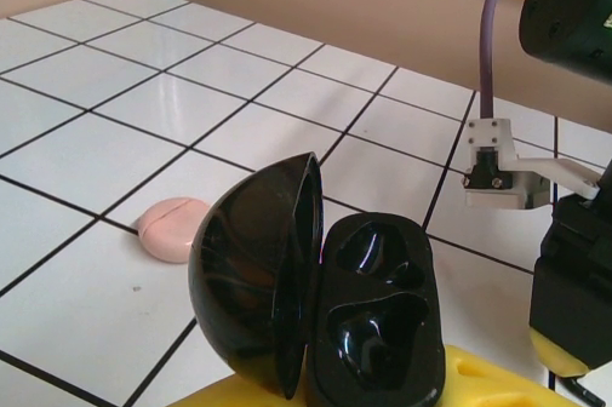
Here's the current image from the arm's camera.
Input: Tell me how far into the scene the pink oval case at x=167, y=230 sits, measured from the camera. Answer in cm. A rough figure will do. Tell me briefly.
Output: The pink oval case at x=167, y=230 is at a depth of 29 cm.
